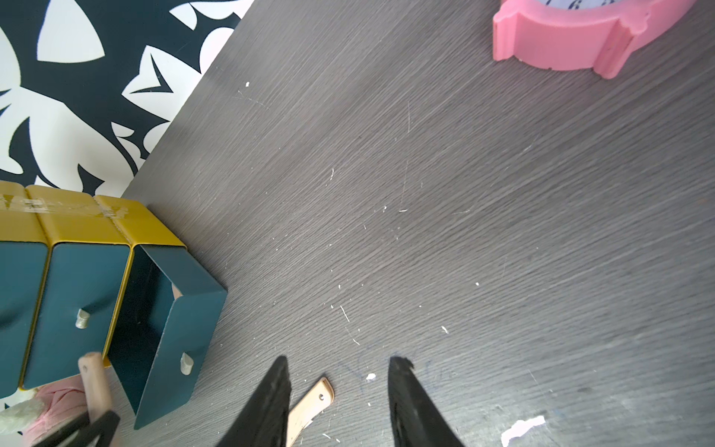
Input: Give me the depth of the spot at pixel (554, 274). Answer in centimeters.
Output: Estimated at 16.9 centimeters.
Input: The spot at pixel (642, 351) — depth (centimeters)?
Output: The spot at pixel (642, 351) sits about 14.5 centimeters away.
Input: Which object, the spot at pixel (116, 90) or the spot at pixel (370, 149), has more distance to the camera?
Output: The farther one is the spot at pixel (116, 90).
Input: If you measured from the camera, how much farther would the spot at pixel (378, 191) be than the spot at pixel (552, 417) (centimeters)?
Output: Something like 8.1 centimeters.
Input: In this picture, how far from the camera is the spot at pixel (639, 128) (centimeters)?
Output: It's roughly 15.2 centimeters from the lens.
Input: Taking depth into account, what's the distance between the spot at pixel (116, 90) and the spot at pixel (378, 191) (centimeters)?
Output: It's about 50.5 centimeters.
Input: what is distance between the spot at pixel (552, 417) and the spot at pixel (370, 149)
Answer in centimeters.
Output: Roughly 23.7 centimeters.
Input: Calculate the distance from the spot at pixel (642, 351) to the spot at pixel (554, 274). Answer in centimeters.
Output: Just about 5.4 centimeters.
